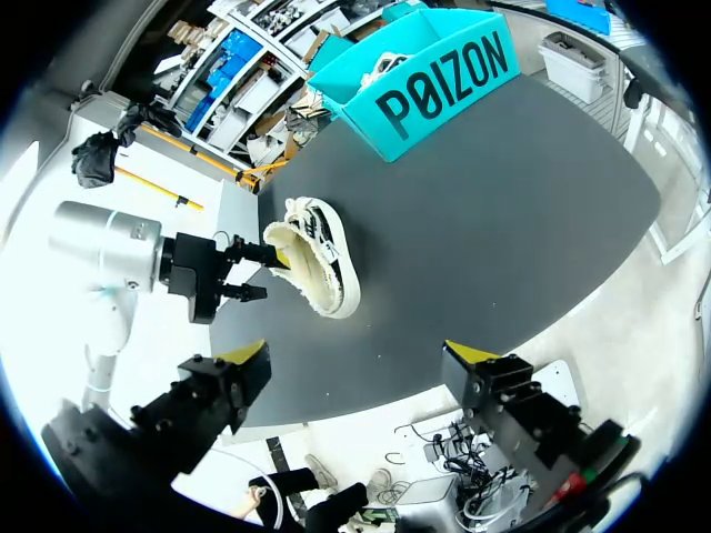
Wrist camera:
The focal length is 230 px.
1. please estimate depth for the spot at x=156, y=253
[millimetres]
202
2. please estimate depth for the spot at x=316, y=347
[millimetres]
399
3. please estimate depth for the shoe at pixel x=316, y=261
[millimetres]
371
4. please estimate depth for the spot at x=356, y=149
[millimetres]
489
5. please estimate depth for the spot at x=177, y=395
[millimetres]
53
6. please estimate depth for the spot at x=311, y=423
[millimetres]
1255
